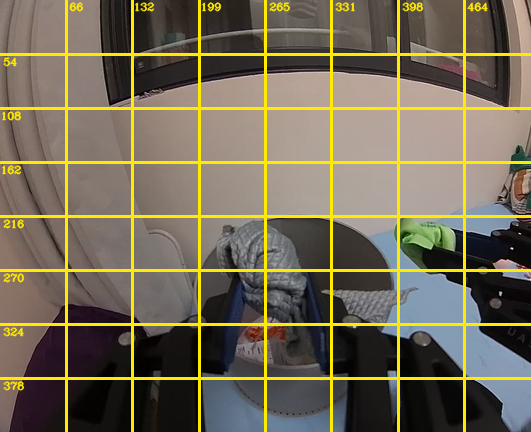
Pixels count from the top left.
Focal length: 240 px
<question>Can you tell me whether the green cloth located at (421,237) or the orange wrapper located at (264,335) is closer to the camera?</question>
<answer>The green cloth.</answer>
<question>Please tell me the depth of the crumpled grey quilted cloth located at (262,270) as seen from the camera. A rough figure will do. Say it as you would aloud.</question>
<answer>Eleven centimetres.</answer>
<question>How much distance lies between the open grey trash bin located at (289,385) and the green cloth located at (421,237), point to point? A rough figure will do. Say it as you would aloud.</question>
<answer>Seventeen centimetres.</answer>
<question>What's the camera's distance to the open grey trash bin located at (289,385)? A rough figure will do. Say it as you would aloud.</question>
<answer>Eighteen centimetres.</answer>
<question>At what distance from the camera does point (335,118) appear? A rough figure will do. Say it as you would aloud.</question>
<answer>Fifty-one centimetres.</answer>
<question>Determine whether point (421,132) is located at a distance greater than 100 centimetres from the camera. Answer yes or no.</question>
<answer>No.</answer>
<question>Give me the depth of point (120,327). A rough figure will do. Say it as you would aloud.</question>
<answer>Forty-four centimetres.</answer>
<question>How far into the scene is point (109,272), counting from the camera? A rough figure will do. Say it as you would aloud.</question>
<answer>Thirty-nine centimetres.</answer>
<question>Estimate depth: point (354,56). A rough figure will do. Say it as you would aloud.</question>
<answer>Forty-nine centimetres.</answer>
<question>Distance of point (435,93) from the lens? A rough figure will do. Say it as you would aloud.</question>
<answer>Forty-nine centimetres.</answer>
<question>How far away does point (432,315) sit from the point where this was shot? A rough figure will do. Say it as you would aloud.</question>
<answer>Forty-two centimetres.</answer>
